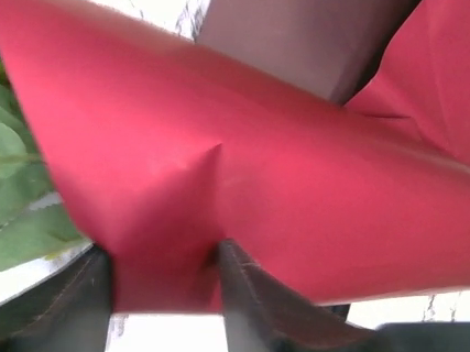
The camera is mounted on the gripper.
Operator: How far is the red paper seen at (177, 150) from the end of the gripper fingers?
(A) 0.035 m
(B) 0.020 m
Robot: (A)
